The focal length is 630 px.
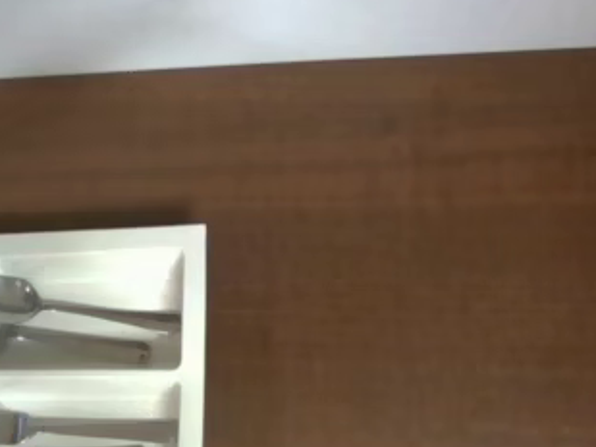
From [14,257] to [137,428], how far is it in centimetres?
17.5

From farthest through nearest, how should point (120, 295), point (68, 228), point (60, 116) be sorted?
point (60, 116) → point (68, 228) → point (120, 295)

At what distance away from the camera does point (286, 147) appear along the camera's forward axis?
0.574 metres

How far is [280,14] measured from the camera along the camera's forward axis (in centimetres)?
54.7

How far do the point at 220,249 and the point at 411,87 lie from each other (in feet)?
0.744

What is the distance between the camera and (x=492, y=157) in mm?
558

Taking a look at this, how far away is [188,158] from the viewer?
0.576 metres

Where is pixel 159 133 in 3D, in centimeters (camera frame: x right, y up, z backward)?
(-13.3, 8.5, -58.7)

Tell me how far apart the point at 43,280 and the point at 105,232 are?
3.08 inches

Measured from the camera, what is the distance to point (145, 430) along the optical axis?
485 mm

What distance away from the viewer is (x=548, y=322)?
505 millimetres

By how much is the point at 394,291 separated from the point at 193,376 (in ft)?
0.582

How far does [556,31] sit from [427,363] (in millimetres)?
308

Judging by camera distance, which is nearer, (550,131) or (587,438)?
(587,438)

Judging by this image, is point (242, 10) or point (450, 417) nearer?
point (450, 417)

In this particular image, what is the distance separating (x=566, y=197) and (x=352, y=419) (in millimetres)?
252

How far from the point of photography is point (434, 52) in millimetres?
597

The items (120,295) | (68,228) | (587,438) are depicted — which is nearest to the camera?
(587,438)

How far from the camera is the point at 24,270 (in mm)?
512

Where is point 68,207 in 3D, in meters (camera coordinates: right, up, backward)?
(-0.215, 0.015, -0.565)

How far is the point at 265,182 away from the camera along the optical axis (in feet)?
1.847

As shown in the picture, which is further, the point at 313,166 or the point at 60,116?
the point at 60,116

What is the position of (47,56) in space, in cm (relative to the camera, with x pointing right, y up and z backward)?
(-24.6, 16.3, -59.4)
